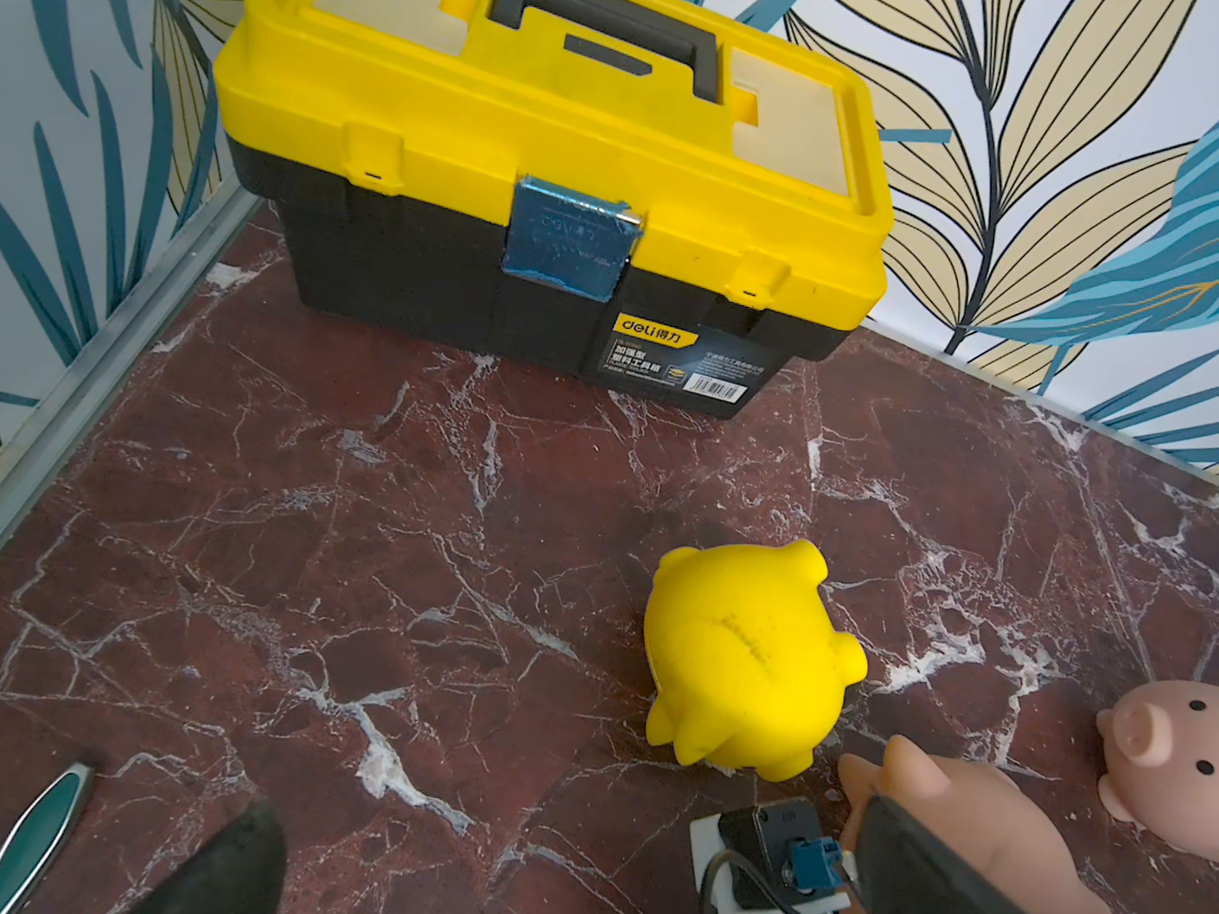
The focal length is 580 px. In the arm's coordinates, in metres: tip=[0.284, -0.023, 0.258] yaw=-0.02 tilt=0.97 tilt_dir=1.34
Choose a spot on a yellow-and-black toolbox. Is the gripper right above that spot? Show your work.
Yellow-and-black toolbox: at (548, 155)
Spot straight below the gripper: (425, 812)
Gap right in the picture ≈ 0.014 m
Gap up in the picture ≈ 0.266 m
Picture right, in the arm's axes = (cos(yaw), sin(yaw)) = (cos(-0.02), sin(-0.02)) = (1.000, -0.020)
Picture up, in the arm's axes = (-sin(yaw), cos(yaw)) = (0.020, 1.000)
Move = gap right · picture right + gap up · picture up = 0.014 · (1.000, -0.020) + 0.266 · (0.020, 1.000) = (0.019, 0.266) m
Target = tip + move = (0.284, -0.023) + (0.019, 0.266) = (0.303, 0.243) m
Distance to move = √(0.019² + 0.266²) = 0.267 m
Lined up (within 0.02 m)? 0.267 ≥ 0.02, so no
